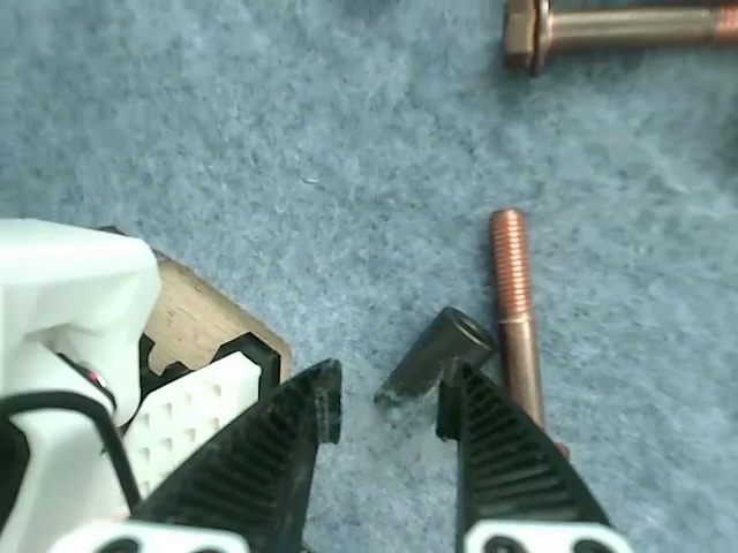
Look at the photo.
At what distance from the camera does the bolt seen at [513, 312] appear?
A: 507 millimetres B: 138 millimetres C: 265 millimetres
B: 138 millimetres
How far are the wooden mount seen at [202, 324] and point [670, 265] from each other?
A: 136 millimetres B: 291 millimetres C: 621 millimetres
A: 136 millimetres
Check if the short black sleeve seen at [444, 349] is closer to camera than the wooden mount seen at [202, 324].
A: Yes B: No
A: Yes
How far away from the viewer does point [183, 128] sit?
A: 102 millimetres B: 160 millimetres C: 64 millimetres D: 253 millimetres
B: 160 millimetres
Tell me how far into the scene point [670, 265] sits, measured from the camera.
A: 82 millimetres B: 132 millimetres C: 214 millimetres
B: 132 millimetres
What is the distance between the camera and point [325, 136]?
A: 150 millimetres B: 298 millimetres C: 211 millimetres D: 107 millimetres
A: 150 millimetres
